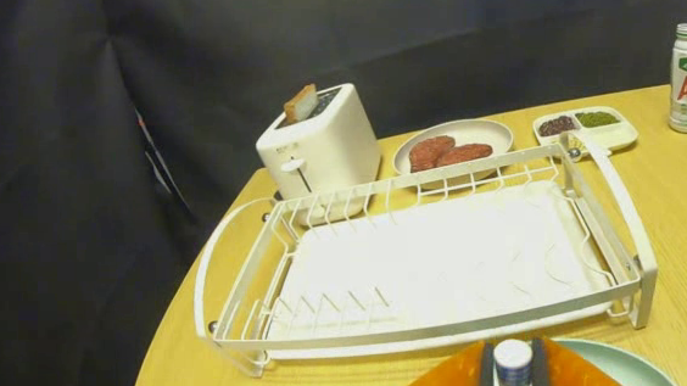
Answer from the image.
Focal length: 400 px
Is the rack @ (434, 259) nearer the camera than the plate @ (641, 378) is?
A. No
B. Yes
A

how far behind the spot at pixel (532, 169), depth-wise, is the spot at pixel (355, 118)?
A. 5.0 inches
B. 2.3 inches
C. 1.6 inches
D. 3.4 inches
A

which is nearer, the spot at pixel (509, 252) or the spot at pixel (551, 83)
A. the spot at pixel (509, 252)
B. the spot at pixel (551, 83)
A

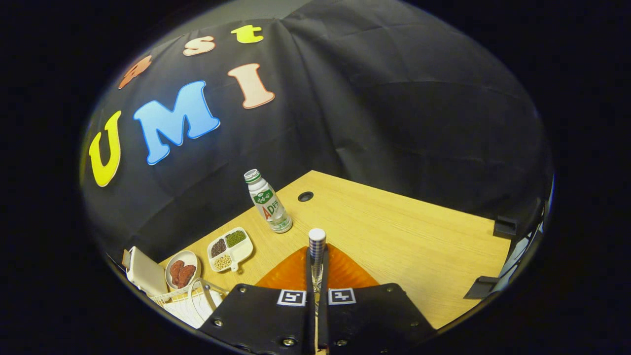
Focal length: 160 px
Is the worktop @ (394, 231) nearer the camera than the spoon @ (317, 246) is?
A. Yes
B. No
B

how far behind the spot at pixel (392, 271), depth-wise, is the spot at pixel (393, 225)?
A. 1.2 inches
B. 3.8 inches
C. 0.7 inches
D. 2.1 inches
B

which is nearer, the spot at pixel (240, 140) or the orange plate @ (296, 273)
A. the orange plate @ (296, 273)
B. the spot at pixel (240, 140)
A

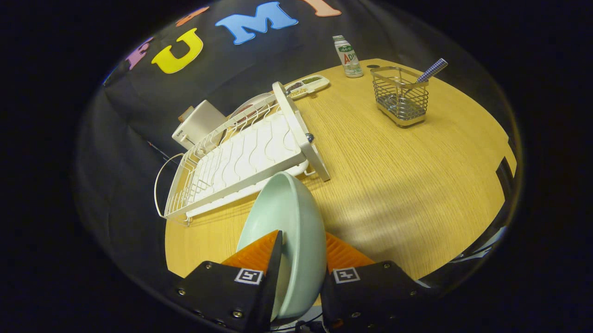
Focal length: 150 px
Is the tabletop @ (394, 185) nearer the camera than the spot at pixel (371, 83) is?
A. Yes
B. No
A

how far behind the spot at pixel (192, 139), depth-wise, is the spot at pixel (195, 85)?
A. 6.0 inches
B. 3.8 inches
B

which is nearer, the white dish rack @ (241, 157) or the spot at pixel (216, 153)
A. the white dish rack @ (241, 157)
B. the spot at pixel (216, 153)
A

